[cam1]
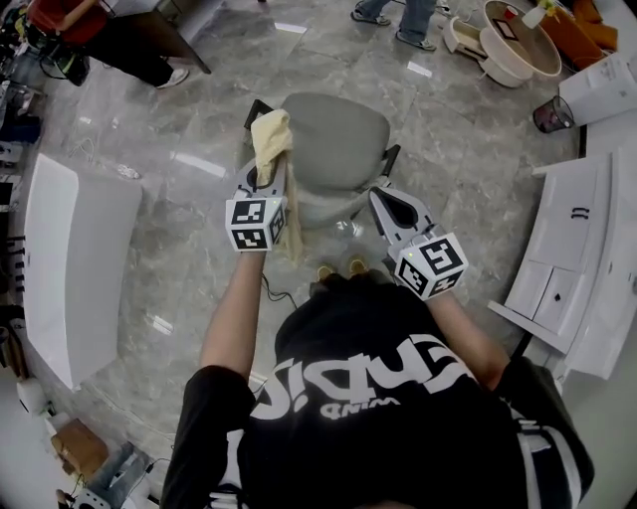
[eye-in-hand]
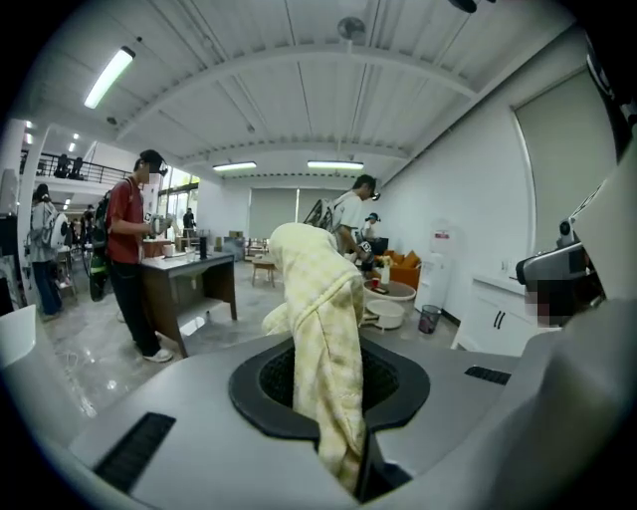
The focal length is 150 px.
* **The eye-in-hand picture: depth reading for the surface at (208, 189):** 3.85 metres
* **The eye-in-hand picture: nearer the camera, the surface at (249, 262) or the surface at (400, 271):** the surface at (400, 271)
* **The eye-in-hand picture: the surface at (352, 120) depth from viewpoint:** 1.87 metres
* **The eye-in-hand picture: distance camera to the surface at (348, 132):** 2.18 metres
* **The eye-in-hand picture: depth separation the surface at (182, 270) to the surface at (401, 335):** 0.59 metres
